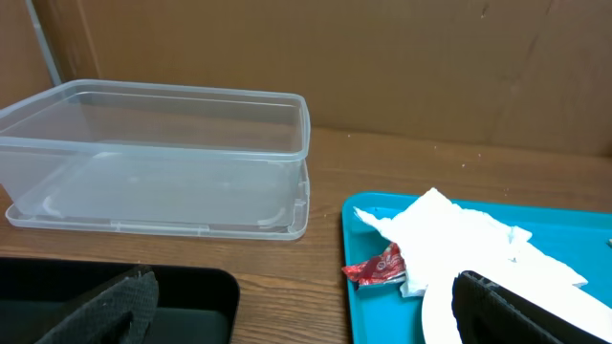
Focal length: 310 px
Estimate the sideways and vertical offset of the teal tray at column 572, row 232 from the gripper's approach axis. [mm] right: 335; down: 167
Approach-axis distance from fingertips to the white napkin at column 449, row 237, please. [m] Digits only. 0.199
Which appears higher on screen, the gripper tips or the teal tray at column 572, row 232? the teal tray at column 572, row 232
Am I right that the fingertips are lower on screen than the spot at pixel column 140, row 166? yes
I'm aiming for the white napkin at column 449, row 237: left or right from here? right
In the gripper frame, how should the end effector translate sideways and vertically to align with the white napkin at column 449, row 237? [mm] right: 153; down: 137
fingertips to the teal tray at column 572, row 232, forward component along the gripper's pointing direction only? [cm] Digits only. 24.6
